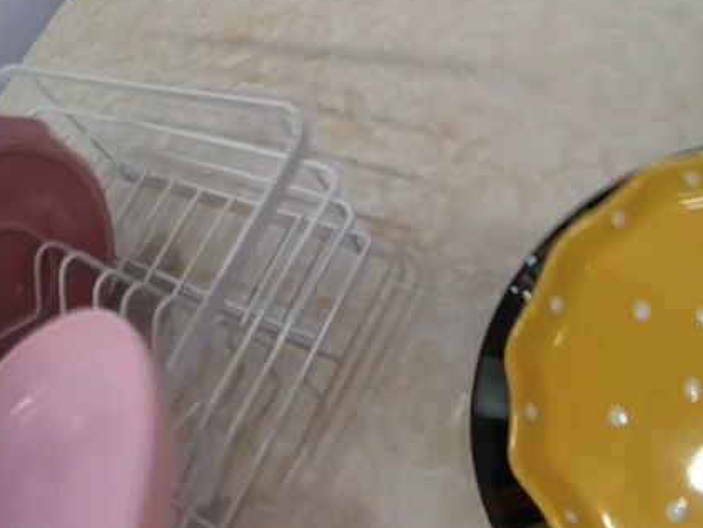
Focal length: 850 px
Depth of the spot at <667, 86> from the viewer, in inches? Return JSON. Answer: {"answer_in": 16}
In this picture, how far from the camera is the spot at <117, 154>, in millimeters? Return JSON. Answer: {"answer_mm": 639}
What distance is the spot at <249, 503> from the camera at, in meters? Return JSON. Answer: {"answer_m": 0.43}
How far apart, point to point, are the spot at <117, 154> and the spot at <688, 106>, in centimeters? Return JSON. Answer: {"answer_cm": 42}
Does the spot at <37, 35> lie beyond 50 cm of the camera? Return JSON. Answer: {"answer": true}
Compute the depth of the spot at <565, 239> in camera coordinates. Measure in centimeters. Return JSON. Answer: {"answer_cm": 36}
